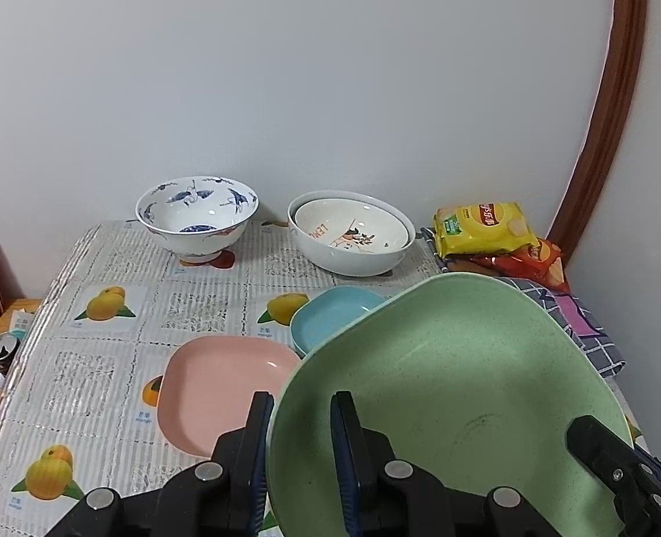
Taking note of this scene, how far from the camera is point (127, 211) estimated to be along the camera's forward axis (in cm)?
56.3

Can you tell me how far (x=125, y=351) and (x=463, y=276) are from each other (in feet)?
1.198

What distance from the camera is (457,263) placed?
602mm

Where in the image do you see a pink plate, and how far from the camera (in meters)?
[214, 385], 0.336 meters

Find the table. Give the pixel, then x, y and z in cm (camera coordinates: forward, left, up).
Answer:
(98, 373), at (32.0, 25.4, -11.0)

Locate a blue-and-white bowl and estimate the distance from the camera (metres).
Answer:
[198, 214], 0.554 metres

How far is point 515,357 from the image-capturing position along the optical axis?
0.481 ft

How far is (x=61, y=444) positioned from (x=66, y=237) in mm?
470

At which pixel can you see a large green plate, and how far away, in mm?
[458, 403], 135 mm

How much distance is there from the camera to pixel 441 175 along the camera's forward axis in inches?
25.02

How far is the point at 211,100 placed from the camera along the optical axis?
497mm

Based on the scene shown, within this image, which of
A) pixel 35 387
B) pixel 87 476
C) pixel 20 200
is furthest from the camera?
pixel 20 200

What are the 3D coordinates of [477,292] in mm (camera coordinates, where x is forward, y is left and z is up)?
(150, -65, -9)

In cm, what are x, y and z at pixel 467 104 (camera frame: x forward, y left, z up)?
(55.9, -24.7, 29.6)

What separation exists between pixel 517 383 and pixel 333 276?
393mm

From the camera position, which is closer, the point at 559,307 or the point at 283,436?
the point at 283,436

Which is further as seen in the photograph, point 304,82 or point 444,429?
point 304,82

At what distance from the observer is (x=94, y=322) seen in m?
0.373

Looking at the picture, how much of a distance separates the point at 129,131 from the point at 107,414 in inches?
17.36

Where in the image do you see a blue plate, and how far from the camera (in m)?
(336, 310), 0.453 m

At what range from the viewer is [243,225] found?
48.0cm

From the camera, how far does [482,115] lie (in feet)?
1.883
